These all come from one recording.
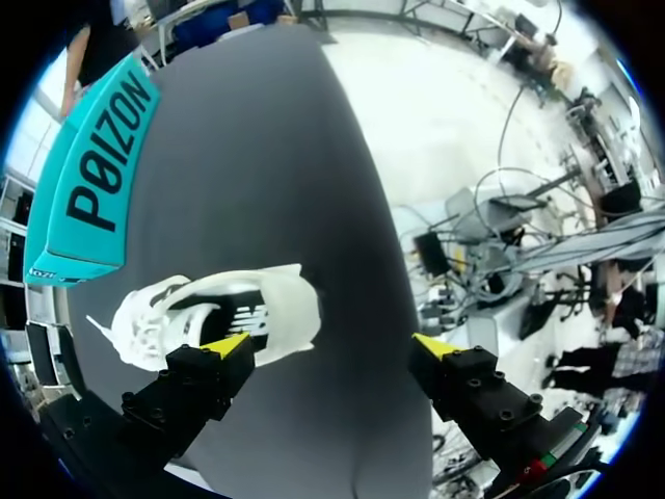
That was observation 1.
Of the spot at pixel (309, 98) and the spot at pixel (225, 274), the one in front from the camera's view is the spot at pixel (225, 274).
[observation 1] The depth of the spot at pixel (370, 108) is 119.6 cm.
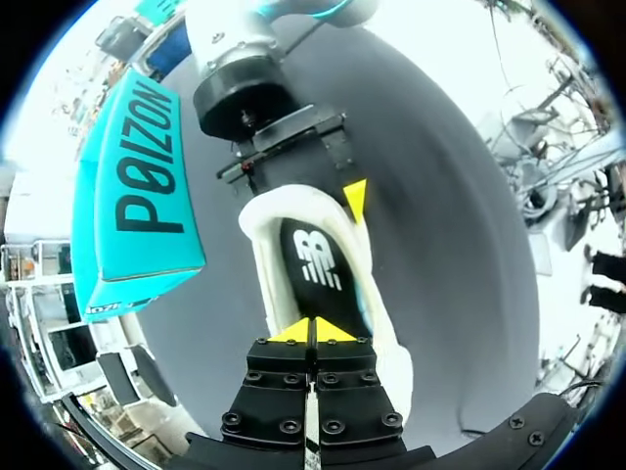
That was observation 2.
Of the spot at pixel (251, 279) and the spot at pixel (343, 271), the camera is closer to the spot at pixel (343, 271).
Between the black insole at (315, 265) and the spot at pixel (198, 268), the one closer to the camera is the black insole at (315, 265).
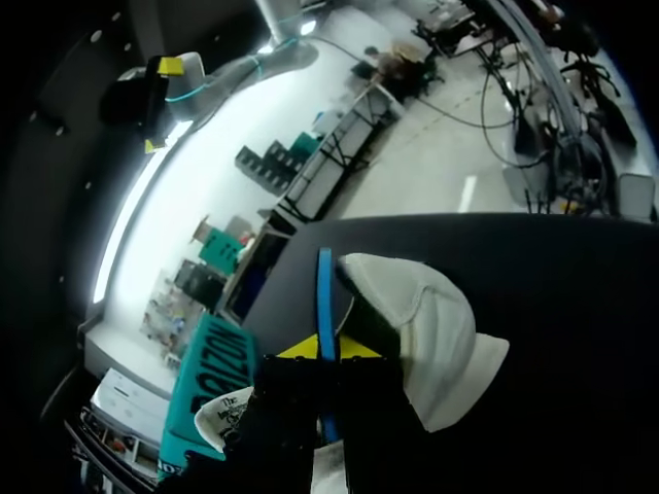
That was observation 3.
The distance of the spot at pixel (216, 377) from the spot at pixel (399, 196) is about 190.1 cm.
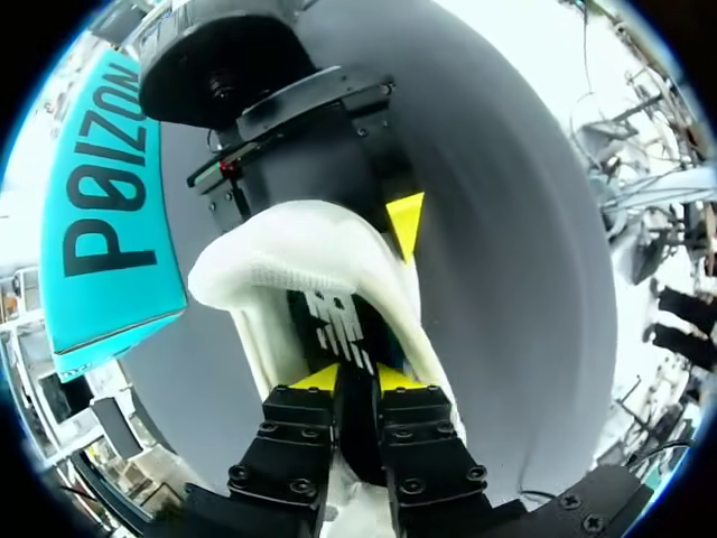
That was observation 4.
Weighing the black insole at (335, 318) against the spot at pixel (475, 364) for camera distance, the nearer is the black insole at (335, 318).
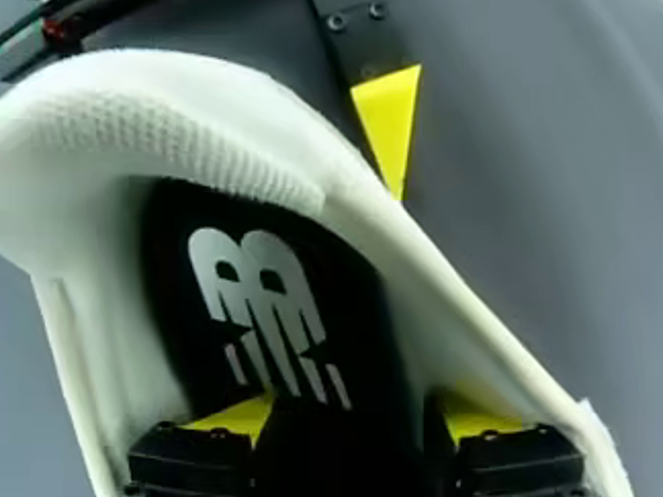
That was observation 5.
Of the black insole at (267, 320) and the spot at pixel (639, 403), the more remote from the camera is the spot at pixel (639, 403).
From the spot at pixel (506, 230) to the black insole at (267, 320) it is 9.2 cm.
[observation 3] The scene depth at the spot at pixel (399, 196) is 185.2 cm.
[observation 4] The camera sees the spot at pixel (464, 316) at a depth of 15.6 cm.
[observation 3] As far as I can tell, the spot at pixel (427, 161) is 173.8 cm from the camera.
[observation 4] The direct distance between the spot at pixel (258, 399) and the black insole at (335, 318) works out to 14.9 cm.
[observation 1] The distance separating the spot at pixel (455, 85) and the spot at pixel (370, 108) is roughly 105.4 cm.
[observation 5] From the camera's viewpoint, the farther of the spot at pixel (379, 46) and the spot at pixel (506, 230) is the spot at pixel (506, 230).
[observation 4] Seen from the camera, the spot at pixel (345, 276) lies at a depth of 6.9 cm.
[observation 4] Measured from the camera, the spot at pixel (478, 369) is 15.8 cm away.
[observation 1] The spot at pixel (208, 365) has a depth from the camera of 6.2 cm.
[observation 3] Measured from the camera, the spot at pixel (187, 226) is 248.7 cm away.
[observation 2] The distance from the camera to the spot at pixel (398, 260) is 19.8 cm.
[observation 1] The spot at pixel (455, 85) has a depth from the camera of 131.5 cm.
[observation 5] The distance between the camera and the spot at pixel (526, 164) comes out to 14.9 cm.
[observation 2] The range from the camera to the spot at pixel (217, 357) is 25.6 cm.
